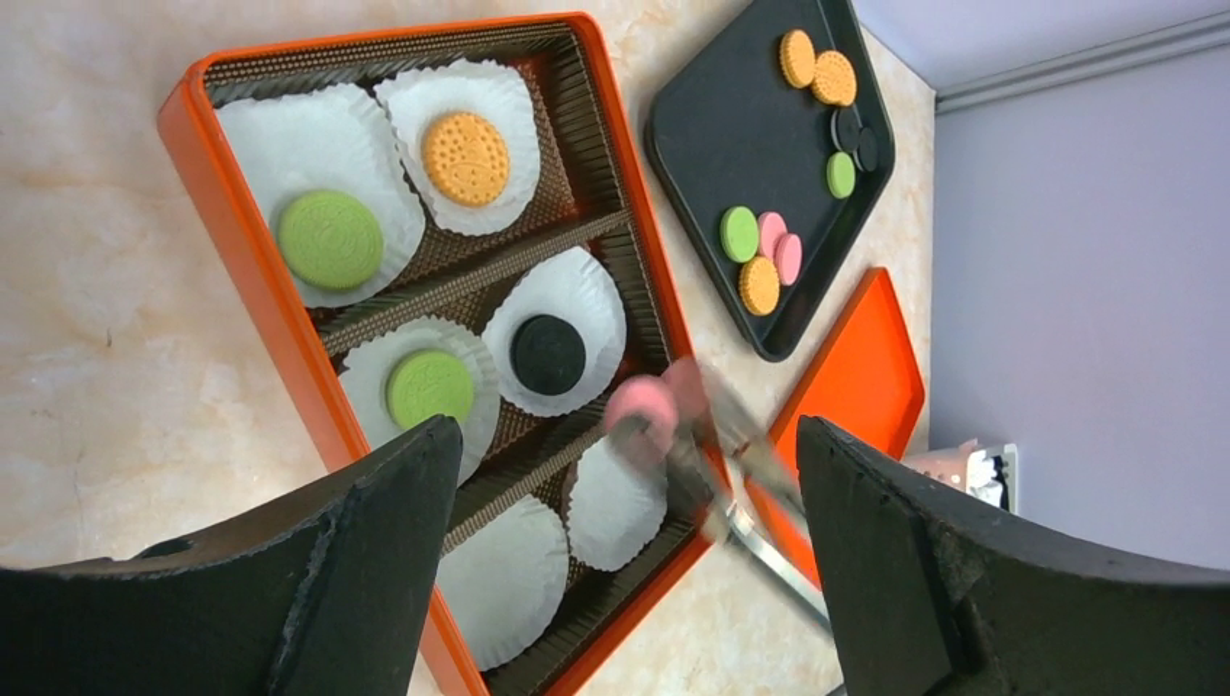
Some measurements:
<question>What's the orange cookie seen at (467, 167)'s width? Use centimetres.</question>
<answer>4.7 cm.</answer>
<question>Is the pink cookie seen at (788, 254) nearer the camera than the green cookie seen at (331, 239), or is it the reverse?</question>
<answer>The green cookie.</answer>
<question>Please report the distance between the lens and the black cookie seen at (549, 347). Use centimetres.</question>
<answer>36.1 cm.</answer>
